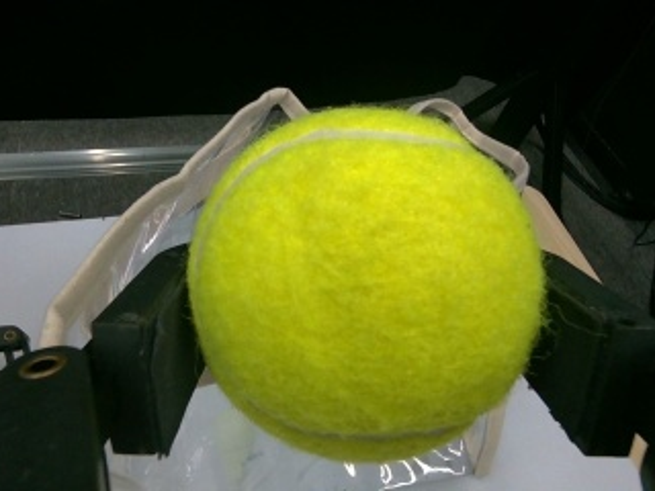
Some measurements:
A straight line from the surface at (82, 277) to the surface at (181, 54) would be 1.13 meters long.
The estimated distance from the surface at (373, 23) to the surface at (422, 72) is 0.28 meters.
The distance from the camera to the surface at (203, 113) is 1.28 meters.
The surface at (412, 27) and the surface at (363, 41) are 0.15 meters apart.
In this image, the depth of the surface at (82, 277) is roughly 0.13 meters.
